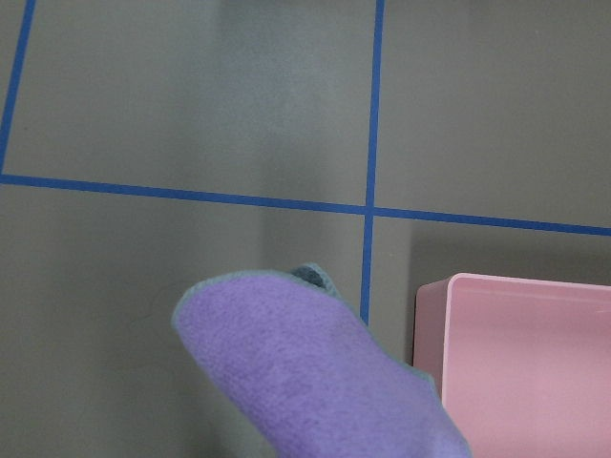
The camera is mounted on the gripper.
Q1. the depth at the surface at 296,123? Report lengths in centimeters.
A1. 51.2

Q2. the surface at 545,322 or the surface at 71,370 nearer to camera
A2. surface at 71,370

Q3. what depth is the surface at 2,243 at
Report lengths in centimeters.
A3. 45.3

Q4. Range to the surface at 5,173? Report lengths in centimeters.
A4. 46.4

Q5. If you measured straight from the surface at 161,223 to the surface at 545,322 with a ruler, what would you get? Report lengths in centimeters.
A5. 45.0

